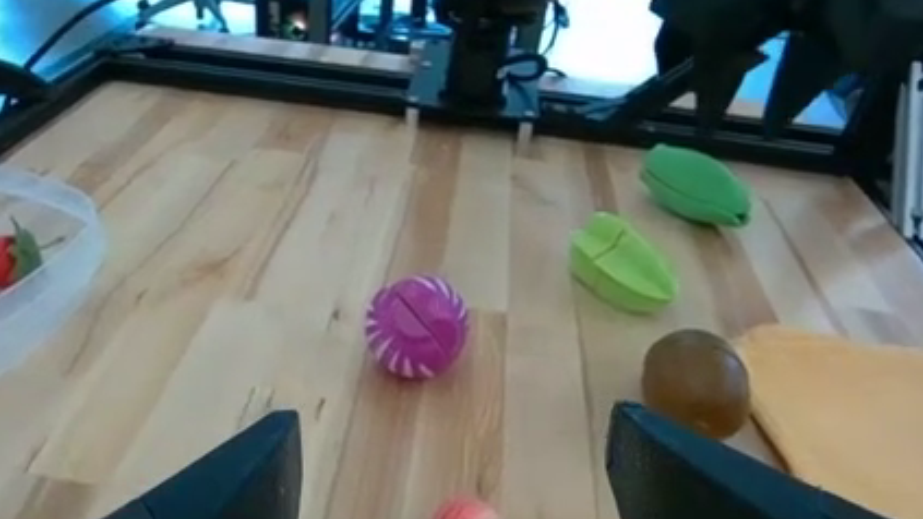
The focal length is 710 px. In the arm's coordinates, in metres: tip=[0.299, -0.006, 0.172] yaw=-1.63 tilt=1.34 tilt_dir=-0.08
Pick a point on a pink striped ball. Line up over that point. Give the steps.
Pink striped ball: pixel (415, 317)
Where the gripper would land: below the picture
Offset right in the picture: about 0.017 m
Offset up in the picture: about 0.223 m
Picture right, in the arm's axes = (cos(yaw), sin(yaw)) = (cos(-1.63), sin(-1.63)) = (-0.059, -0.998)
Picture up, in the arm's axes = (-sin(yaw), cos(yaw)) = (0.998, -0.059)
Move = offset right * picture right + offset up * picture up = 0.017 * (-0.059, -0.998) + 0.223 * (0.998, -0.059) = (0.222, -0.030) m
Goal = tip + move = (0.299, -0.006) + (0.222, -0.030) = (0.521, -0.036) m
Distance to move = sqrt(0.222^2 + (-0.030)^2) = 0.224 m
Already lined up (within 0.02 m)? 0.224 >= 0.02, so no
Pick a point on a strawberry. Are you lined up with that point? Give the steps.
Strawberry: pixel (9, 256)
Where the gripper would land: below the picture
Offset right in the picture: about -0.211 m
Offset up in the picture: about 0.267 m
Picture right, in the arm's axes = (cos(yaw), sin(yaw)) = (cos(-1.63), sin(-1.63)) = (-0.059, -0.998)
Picture up, in the arm's axes = (-sin(yaw), cos(yaw)) = (0.998, -0.059)
Move = offset right * picture right + offset up * picture up = -0.211 * (-0.059, -0.998) + 0.267 * (0.998, -0.059) = (0.279, 0.195) m
Goal = tip + move = (0.299, -0.006) + (0.279, 0.195) = (0.578, 0.189) m
Distance to move = sqrt(0.279^2 + 0.195^2) = 0.340 m
Lined up (within 0.02 m)? 0.340 >= 0.02, so no
